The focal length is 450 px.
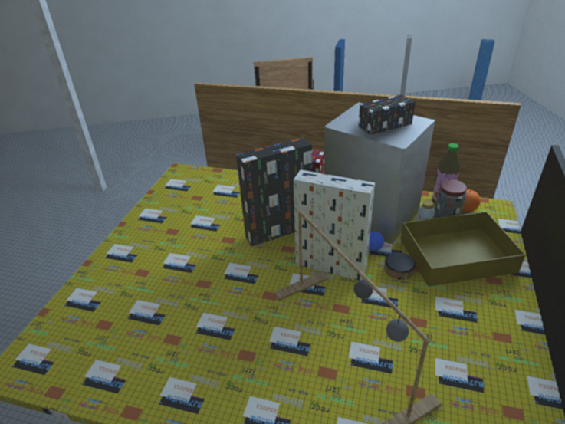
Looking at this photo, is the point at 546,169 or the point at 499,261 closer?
the point at 499,261

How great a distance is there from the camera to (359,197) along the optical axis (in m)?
1.101

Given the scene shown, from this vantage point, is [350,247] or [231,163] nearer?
[350,247]

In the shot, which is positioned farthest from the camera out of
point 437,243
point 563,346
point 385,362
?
point 437,243

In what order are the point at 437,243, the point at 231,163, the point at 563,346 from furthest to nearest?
the point at 231,163
the point at 437,243
the point at 563,346

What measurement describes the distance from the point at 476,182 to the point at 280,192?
98.4cm

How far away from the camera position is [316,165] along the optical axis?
1507 millimetres

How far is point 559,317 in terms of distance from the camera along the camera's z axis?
1172mm

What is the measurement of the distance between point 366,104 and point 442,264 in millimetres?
513

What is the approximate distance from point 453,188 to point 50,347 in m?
1.212

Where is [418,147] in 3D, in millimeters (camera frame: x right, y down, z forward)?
(387, -183, 1270)

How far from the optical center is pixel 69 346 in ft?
3.686

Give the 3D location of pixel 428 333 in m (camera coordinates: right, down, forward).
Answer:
(0.365, 0.302, 1.113)

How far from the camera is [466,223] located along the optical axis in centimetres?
140.0

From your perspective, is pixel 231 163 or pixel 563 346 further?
pixel 231 163

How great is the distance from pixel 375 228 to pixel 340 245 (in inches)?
8.74

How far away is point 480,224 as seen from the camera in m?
1.412

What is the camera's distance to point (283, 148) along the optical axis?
127.4 cm

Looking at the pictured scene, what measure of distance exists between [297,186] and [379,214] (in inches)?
12.99

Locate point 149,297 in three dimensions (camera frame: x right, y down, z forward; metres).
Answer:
(-0.372, 0.237, 1.247)

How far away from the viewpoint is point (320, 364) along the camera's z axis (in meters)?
1.053

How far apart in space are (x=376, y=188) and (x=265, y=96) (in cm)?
80.3

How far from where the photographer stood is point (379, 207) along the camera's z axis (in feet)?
4.389
